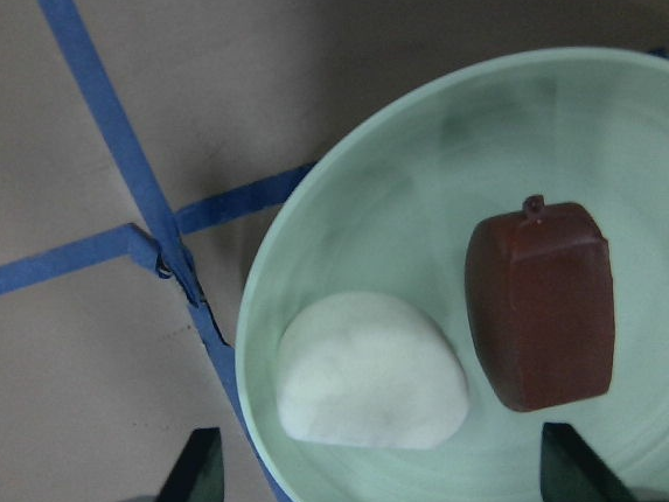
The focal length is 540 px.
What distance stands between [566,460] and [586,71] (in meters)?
0.105

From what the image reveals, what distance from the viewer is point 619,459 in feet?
0.731

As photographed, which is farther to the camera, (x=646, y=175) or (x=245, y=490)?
(x=245, y=490)

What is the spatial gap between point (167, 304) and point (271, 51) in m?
0.095

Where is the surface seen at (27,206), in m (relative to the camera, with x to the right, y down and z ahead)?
(-0.103, -0.015, 0.181)

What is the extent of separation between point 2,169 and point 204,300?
0.078 m

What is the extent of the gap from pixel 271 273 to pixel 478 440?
0.117 m

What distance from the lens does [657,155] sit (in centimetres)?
17.7

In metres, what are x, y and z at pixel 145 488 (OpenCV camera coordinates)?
(-0.079, 0.099, 0.226)

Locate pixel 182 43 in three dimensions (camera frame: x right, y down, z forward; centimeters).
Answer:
(-4.7, -6.4, 16.7)

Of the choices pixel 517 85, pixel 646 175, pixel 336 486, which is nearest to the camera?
pixel 517 85

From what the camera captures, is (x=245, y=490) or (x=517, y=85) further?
(x=245, y=490)

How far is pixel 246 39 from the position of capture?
0.548 feet

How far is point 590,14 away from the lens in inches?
6.69

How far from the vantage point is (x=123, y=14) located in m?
0.163

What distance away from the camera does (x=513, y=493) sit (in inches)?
8.95

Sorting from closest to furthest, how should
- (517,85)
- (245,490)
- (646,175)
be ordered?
(517,85)
(646,175)
(245,490)

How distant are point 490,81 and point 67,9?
0.127 meters

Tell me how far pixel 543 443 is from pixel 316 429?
66 mm

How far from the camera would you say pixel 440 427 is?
17.1 cm

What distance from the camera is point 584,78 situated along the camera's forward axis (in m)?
0.156

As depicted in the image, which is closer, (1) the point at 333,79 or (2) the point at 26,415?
(1) the point at 333,79

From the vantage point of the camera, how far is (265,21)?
0.543 feet
